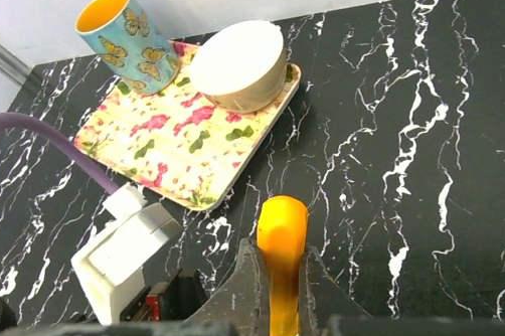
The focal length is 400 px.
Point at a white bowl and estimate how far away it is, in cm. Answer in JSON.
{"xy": [235, 61], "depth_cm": 44.3}
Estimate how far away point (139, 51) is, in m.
0.51
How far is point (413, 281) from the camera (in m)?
0.33
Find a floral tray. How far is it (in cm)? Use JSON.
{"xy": [170, 132], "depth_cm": 51.4}
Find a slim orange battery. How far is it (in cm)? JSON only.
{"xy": [282, 227], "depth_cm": 11.9}
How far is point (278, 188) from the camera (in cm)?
41.9
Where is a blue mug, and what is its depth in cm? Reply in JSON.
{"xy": [120, 26], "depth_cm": 47.5}
